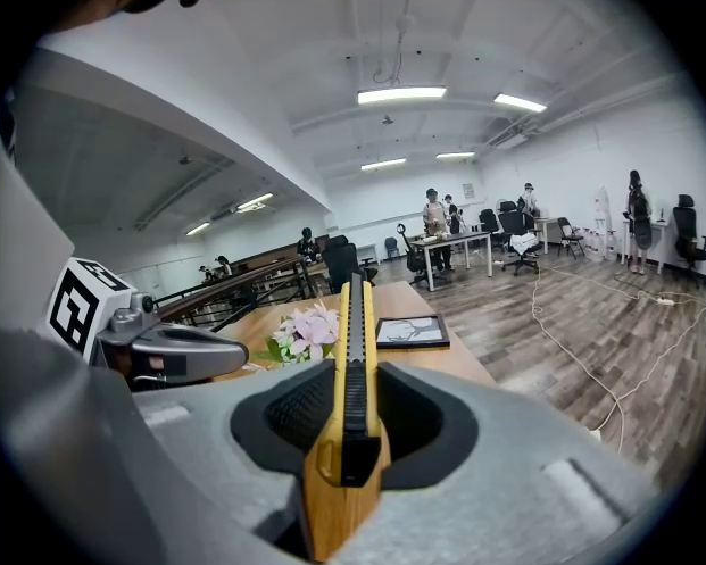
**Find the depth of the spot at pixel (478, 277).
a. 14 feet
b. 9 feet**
b. 9 feet

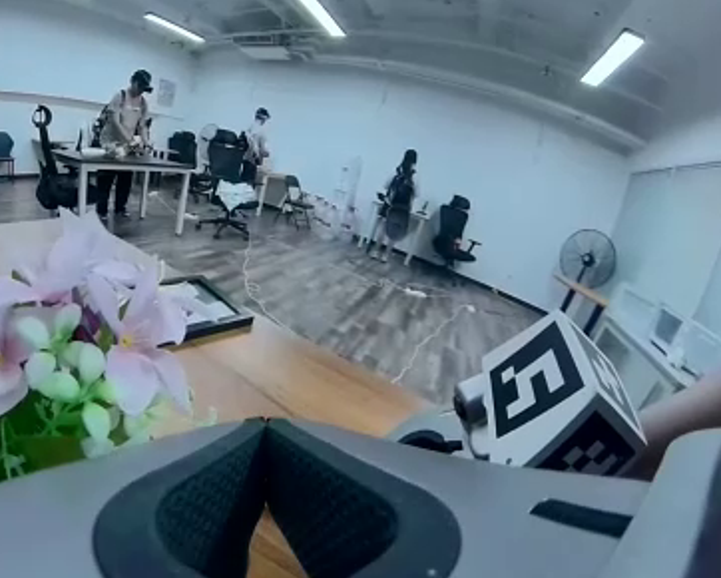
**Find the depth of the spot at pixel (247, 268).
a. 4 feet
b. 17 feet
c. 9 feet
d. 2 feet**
c. 9 feet

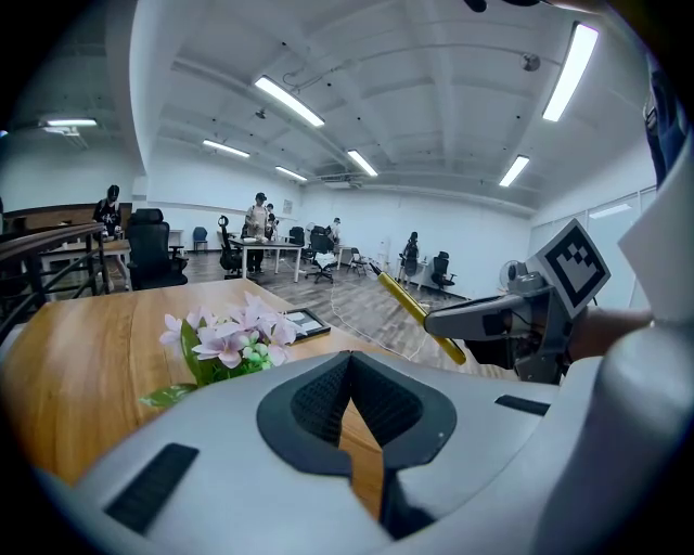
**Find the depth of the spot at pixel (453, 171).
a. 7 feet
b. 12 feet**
b. 12 feet

